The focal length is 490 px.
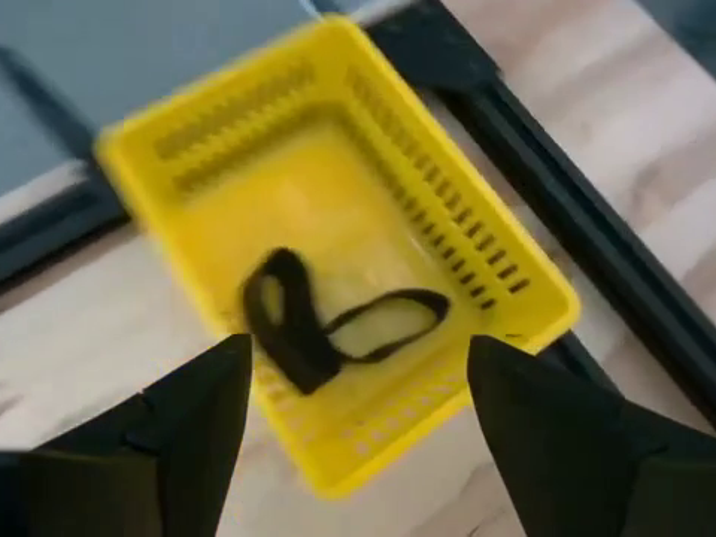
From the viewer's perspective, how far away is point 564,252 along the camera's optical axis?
0.813ft

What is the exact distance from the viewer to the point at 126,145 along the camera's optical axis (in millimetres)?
177

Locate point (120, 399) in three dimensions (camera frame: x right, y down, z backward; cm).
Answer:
(-10.5, 5.7, -20.3)

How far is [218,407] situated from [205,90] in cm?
14.4

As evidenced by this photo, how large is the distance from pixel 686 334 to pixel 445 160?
138 mm

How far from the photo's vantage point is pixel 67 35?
0.250 meters

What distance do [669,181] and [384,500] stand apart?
0.219 metres

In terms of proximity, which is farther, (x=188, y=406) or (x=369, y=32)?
(x=369, y=32)

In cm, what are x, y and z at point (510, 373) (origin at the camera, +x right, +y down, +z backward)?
(2.7, 1.9, -8.8)

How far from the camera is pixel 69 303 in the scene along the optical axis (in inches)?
8.32

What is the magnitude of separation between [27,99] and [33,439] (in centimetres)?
16.8

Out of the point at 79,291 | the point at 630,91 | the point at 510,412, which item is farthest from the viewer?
the point at 630,91

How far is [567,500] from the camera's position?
0.074m

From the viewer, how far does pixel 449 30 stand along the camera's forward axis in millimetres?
248

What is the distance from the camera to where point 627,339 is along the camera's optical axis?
0.785 ft

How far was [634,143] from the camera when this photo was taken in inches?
10.76

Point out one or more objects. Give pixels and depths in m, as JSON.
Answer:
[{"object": "yellow basket", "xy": [345, 254], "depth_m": 0.230}, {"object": "black clip", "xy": [290, 321], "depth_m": 0.202}]

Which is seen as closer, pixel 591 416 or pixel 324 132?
pixel 591 416
